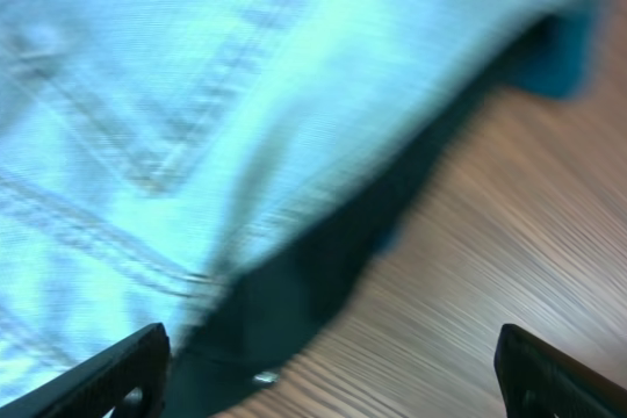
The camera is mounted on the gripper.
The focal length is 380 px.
Operator: how far ahead of the gripper tips is the denim along its axis
Robot: That'd be 3.1 in.
Operator: How far do I shift left or right to line up with the denim?
Robot: It comes to 2.4 in left.
